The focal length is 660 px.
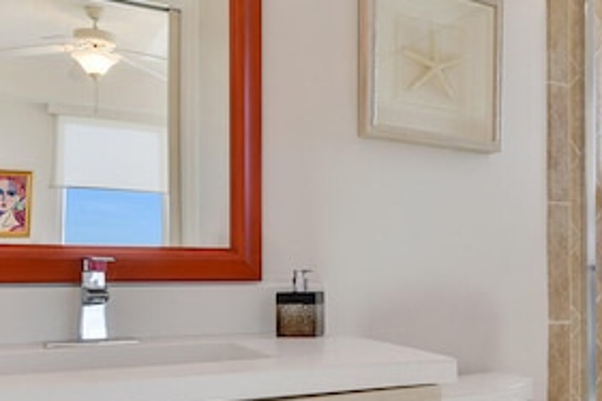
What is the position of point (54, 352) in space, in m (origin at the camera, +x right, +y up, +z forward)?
(-0.39, -0.25, 1.15)

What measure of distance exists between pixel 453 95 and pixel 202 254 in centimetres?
73

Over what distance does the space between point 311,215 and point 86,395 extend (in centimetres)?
78

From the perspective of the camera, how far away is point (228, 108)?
1.42 metres

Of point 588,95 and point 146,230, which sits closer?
point 146,230

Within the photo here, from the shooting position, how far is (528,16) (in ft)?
5.77

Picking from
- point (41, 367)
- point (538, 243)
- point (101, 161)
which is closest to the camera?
point (41, 367)

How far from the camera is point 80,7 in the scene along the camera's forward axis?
137 cm

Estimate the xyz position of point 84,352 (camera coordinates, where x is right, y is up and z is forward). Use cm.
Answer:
(-35, -26, 118)

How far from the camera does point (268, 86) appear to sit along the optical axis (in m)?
1.45

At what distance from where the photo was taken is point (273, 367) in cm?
83

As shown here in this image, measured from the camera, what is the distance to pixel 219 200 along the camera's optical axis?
55.1 inches

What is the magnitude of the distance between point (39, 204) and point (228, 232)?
1.10 ft

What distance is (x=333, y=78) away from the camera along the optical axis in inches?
59.6

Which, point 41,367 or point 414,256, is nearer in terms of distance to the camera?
point 41,367

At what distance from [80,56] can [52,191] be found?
257 mm

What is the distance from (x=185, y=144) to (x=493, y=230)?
783 mm

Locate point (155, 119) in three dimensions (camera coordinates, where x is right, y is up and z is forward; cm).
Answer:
(-27, 15, 139)

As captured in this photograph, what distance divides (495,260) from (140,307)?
34.0 inches

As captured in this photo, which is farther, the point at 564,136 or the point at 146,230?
the point at 564,136

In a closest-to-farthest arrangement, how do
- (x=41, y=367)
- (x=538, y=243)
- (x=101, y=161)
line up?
1. (x=41, y=367)
2. (x=101, y=161)
3. (x=538, y=243)

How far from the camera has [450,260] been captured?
1590 millimetres

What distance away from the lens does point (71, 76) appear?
1350 mm
